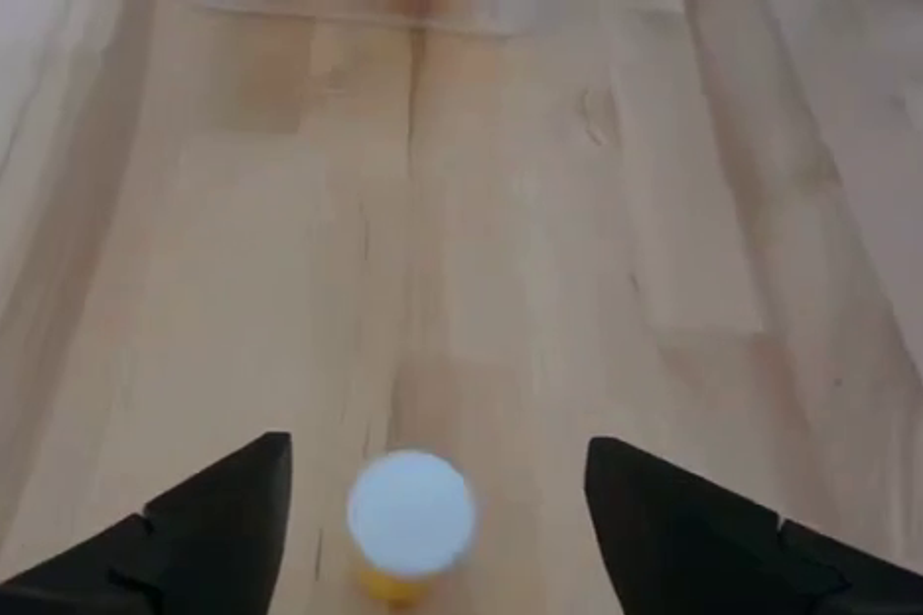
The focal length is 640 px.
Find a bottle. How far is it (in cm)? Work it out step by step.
Location: (413, 523)
Opposite edges: (396, 453), (427, 583)
Span in the image = √((427 - 396)² + (583 - 453)²) = 134 px
Physical span ≈ 2.7 cm
Depth = focal length × physical span / span in the image = 640 × 2.7 / 134 = 12.9 cm
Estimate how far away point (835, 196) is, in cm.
26.3
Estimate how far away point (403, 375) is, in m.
0.210
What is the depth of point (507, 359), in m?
0.216
